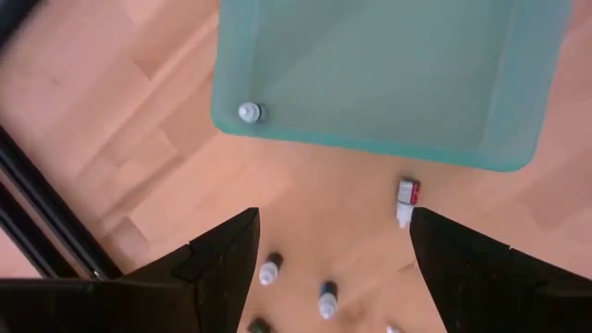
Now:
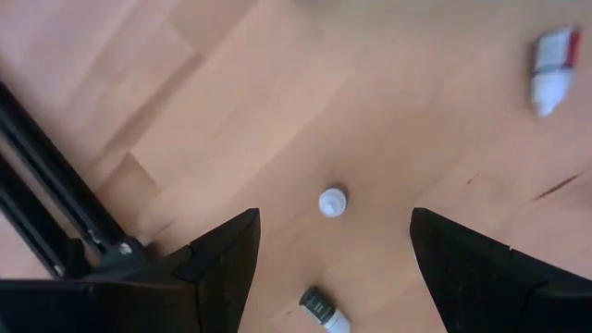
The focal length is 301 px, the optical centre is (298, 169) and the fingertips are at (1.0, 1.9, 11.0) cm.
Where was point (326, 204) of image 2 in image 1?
[263, 274]
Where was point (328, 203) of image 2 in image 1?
[265, 274]
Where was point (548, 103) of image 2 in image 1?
[402, 221]
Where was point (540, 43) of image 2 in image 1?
[400, 184]
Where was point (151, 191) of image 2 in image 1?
[143, 245]
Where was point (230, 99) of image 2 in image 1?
[204, 188]
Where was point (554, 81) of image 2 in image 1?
[405, 209]
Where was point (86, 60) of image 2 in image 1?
[96, 145]
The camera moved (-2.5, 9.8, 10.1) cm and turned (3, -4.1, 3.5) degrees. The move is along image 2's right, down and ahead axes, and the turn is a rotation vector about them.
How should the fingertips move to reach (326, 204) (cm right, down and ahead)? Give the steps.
Same point in image 1: (263, 274)
Lens distortion: small
Without the rotation = (263, 274) rotated by (-3, 4.1, -3.5) degrees = (291, 293)
Disparity in y = 293 − 204 = 89 px
Pixels from centre = 293 − 169 = 124 px
Depth = (focal length × move down − pixels from centre × move ahead) / disparity = (301 × 9.8 − 124 × 10.1) / 89 = (2949.8 − 1252.4) / 89 = 1697.4 / 89 = 19.1 cm
Right of the camera = (x − centre x) × depth / focal length = (326 − 298) × 19.1 / 301 = 1.8 cm
Down from the camera = (y − centre y) × depth / focal length = (204 − 169) × 19.1 / 301 = 2.2 cm
Offset = (right, down, depth) − fingertips = (1.8, 2.2, 19.1) − (1.0, 1.9, 11.0) = (0.8, 0.3, 8.1) cm
If I closed now, would that point be between the fingertips? no
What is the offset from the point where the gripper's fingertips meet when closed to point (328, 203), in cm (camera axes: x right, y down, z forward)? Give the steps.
Same point in image 1: (265, 274)
Lens distortion: small
Without the rotation = (265, 274) rotated by (-3, 4.1, -3.5) degrees = (293, 293)
Disparity in y = 293 − 203 = 90 px
Pixels from centre = 293 − 169 = 124 px
Depth = (focal length × move down − pixels from centre × move ahead) / disparity = (301 × 9.8 − 124 × 10.1) / 90 = (2949.8 − 1252.4) / 90 = 1697.4 / 90 = 18.9 cm
Right of the camera = (x − centre x) × depth / focal length = (328 − 298) × 18.9 / 301 = 1.9 cm
Down from the camera = (y − centre y) × depth / focal length = (203 − 169) × 18.9 / 301 = 2.1 cm
Offset = (right, down, depth) − fingertips = (1.9, 2.1, 18.9) − (1.0, 1.9, 11.0) = (0.9, 0.2, 7.9) cm
If I closed now, would that point be between the fingertips? no
